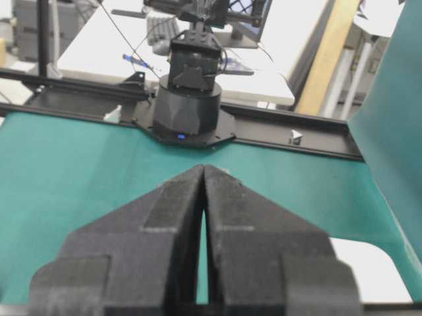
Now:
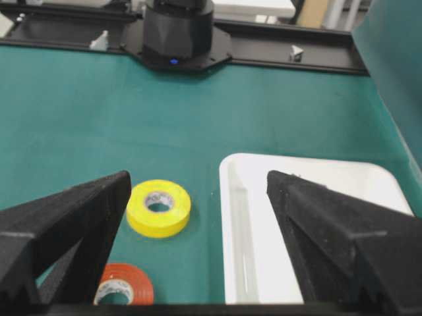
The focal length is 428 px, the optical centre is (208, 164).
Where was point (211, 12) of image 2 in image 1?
[218, 95]
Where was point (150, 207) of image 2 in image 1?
hidden
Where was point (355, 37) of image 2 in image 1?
[350, 127]
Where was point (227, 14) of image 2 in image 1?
[231, 98]
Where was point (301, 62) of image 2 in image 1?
[300, 145]
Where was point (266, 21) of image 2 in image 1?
[267, 107]
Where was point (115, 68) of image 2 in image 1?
[125, 140]
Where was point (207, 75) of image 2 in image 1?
[211, 151]
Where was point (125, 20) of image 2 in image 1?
[138, 97]
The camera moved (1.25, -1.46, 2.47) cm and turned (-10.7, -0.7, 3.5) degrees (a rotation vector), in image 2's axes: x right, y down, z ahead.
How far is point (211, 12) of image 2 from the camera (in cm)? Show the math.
Match in image 1: (218, 95)
Lens distortion: small
Without the rotation = (218, 95) rotated by (10.7, 0.7, -3.5) degrees = (217, 9)
Parallax in x = 217 - 211 = 6 px, too small to triangulate
Estimated depth ~ 72.1 cm
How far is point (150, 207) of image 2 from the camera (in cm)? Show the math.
Match in image 1: hidden, so can't triangulate
Estimated depth ~ 48.9 cm
